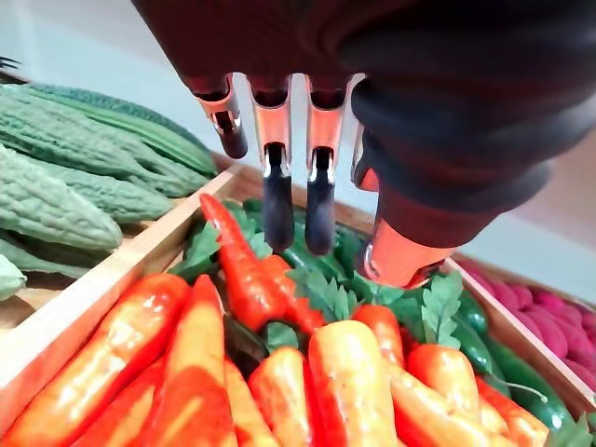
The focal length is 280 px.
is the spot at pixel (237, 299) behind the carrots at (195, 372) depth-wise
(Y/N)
Y.
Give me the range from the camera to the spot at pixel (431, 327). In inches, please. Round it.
9 in.
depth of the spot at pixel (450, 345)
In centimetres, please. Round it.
23 cm.
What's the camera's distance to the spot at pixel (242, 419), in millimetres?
150 mm.
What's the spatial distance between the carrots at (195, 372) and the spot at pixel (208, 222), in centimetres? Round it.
16 cm.
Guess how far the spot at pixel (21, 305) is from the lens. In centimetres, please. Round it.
17 cm.
